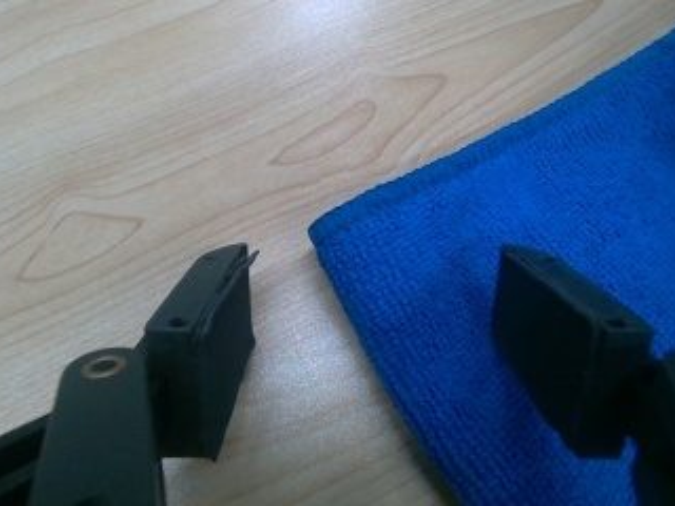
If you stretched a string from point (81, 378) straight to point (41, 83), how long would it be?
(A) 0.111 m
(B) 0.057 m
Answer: A
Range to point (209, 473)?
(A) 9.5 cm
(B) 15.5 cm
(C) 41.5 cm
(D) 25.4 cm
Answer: A
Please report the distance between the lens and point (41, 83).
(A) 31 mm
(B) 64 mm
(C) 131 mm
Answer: C
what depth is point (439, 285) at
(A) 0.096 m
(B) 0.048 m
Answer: A
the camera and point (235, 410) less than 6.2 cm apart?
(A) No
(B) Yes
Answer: A
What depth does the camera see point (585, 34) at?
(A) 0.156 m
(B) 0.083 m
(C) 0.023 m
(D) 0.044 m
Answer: A
